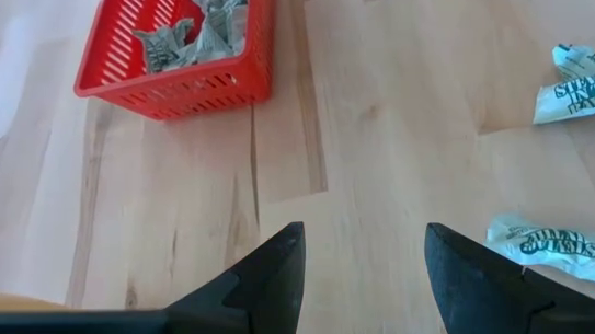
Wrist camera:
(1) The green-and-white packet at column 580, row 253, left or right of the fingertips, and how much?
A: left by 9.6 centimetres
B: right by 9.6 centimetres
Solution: B
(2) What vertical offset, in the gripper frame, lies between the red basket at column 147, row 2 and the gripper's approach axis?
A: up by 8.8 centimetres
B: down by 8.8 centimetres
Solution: A
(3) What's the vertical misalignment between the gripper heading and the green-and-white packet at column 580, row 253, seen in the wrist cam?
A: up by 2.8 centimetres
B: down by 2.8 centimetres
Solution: B
